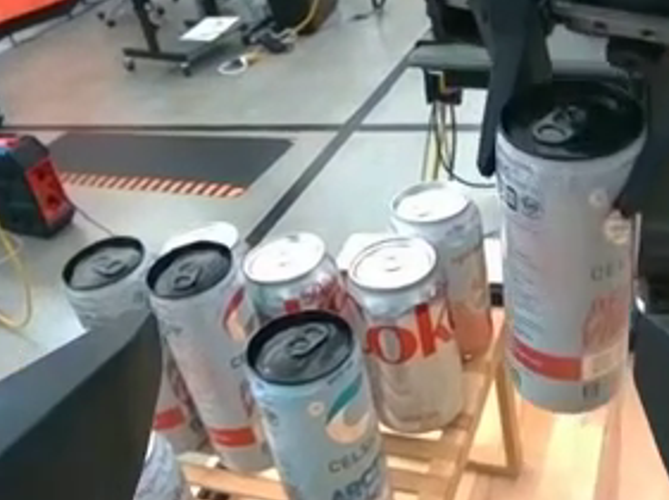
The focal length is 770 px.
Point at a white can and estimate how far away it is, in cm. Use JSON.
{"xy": [567, 263], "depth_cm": 31.0}
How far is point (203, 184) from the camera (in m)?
3.158
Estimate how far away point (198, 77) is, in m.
4.278
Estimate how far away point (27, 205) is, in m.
2.985
